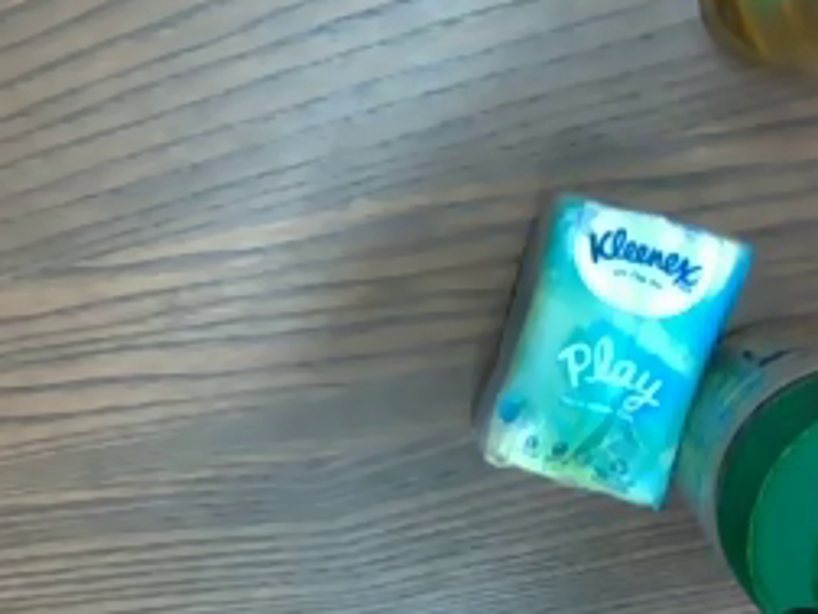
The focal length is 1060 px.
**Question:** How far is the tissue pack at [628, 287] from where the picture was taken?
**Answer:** ~26.6cm

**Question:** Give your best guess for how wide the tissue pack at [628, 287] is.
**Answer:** ~4.9cm

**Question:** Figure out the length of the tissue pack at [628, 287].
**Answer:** ~7.3cm

